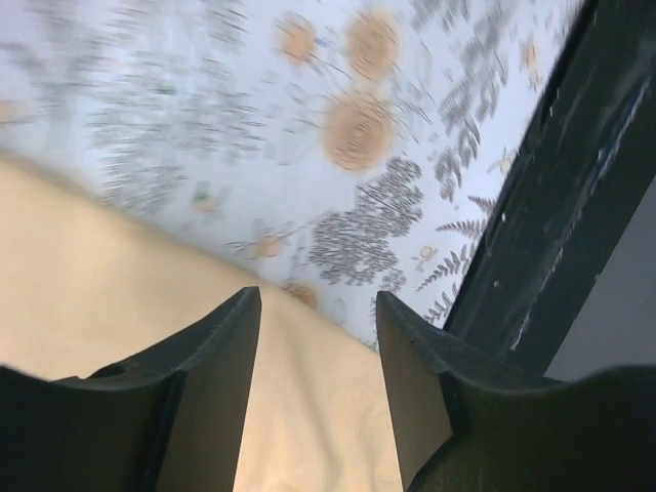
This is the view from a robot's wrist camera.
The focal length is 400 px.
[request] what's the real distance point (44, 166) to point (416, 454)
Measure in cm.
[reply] approx 18.8 cm
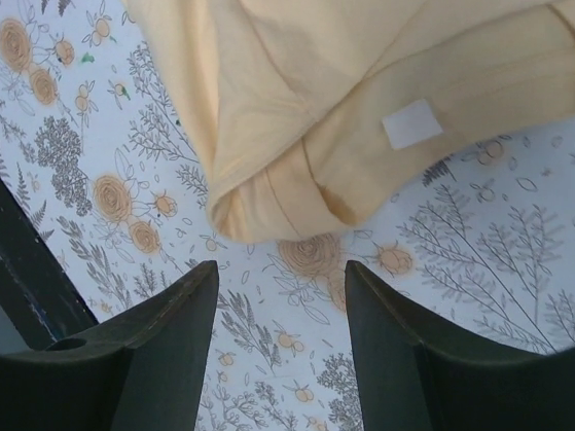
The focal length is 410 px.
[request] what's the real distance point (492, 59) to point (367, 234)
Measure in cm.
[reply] approx 11.4 cm
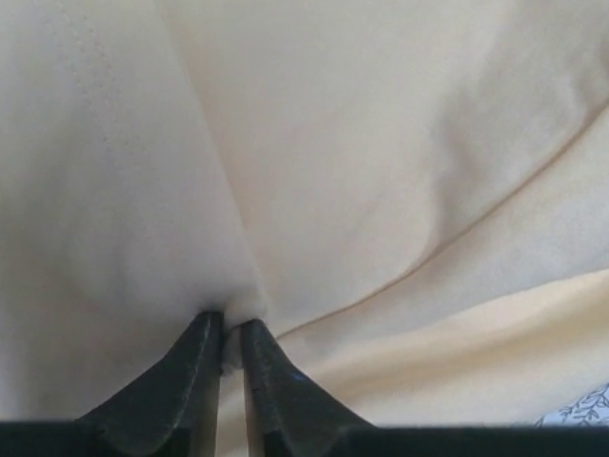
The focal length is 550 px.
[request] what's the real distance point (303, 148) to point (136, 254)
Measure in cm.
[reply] approx 4.7 cm
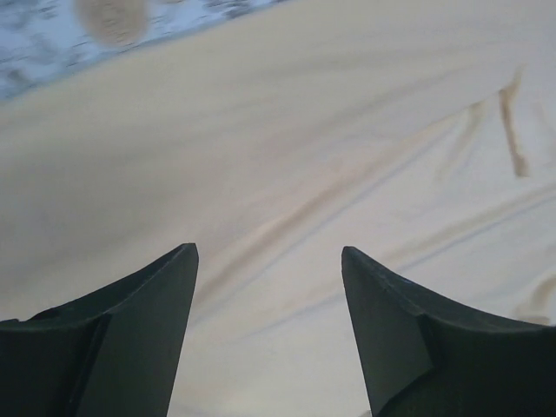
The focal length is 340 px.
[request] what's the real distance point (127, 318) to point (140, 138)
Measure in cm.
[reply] approx 16.1 cm
